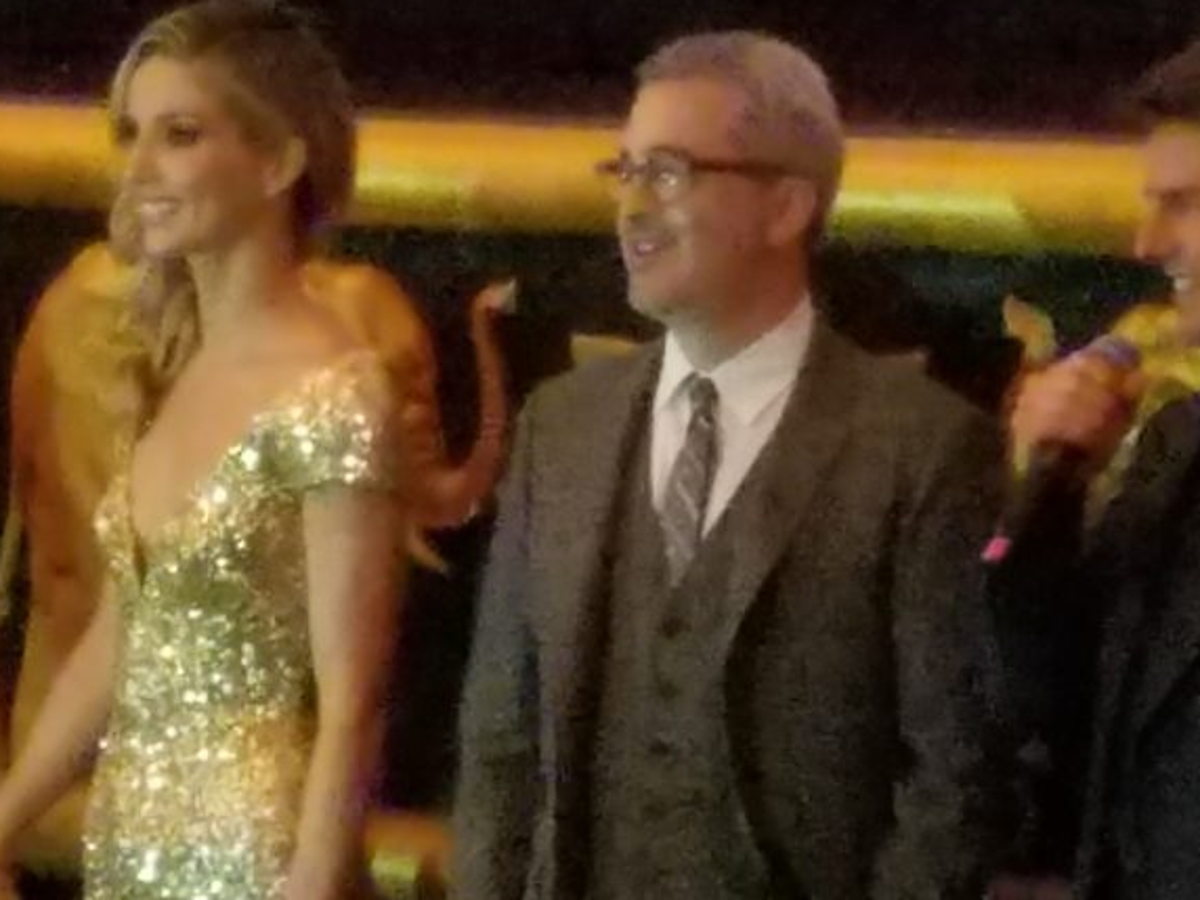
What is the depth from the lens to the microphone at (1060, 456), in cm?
103.0
